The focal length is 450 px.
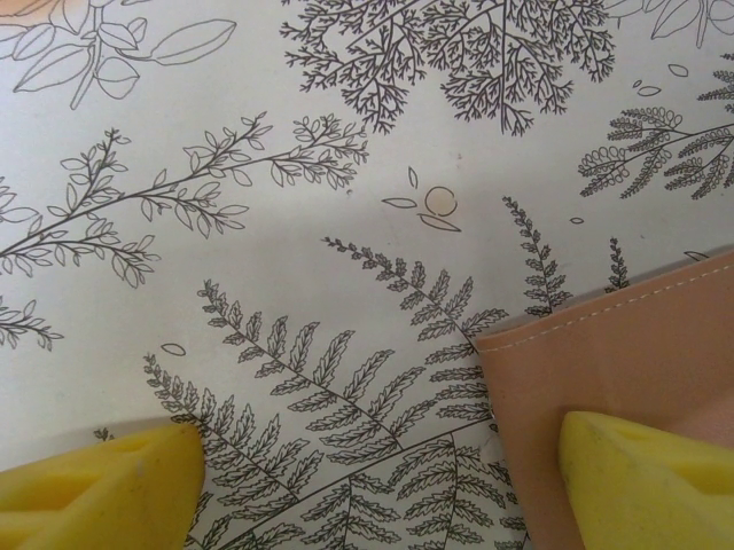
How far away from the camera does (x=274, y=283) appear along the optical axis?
3.92 inches

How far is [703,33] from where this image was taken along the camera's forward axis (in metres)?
0.115

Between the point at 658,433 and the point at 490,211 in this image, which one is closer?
the point at 658,433

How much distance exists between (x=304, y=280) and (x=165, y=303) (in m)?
0.030

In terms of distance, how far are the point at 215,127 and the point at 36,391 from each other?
0.224ft

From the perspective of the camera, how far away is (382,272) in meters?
0.102

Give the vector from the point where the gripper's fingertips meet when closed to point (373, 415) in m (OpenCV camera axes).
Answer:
(-0.001, -0.003, 0.005)

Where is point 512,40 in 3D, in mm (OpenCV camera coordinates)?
(35, -58, 110)

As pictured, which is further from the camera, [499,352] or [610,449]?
[499,352]

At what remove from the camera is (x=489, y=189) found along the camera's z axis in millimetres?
106

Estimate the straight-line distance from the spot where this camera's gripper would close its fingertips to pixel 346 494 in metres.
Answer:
0.015

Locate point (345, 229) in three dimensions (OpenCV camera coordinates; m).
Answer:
(-0.006, -0.010, 0.102)

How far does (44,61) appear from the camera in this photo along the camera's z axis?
9.9 cm

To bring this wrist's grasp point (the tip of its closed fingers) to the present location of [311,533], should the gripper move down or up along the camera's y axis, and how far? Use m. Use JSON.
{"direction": "down", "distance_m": 0.021}

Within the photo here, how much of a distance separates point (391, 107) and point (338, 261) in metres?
0.039

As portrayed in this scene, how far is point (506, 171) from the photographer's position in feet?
0.350

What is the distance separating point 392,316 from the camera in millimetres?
101

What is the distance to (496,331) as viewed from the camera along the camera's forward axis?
103 millimetres

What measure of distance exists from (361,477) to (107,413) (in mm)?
56

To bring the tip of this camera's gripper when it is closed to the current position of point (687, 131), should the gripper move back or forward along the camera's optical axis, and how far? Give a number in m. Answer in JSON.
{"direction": "forward", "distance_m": 0.018}

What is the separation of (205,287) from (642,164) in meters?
0.109

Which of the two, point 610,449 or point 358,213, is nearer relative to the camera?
point 610,449

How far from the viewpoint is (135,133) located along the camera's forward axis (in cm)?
10.0

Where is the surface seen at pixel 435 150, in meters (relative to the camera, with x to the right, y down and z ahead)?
(0.015, -0.030, 0.106)

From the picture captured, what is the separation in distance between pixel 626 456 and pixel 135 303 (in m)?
0.098
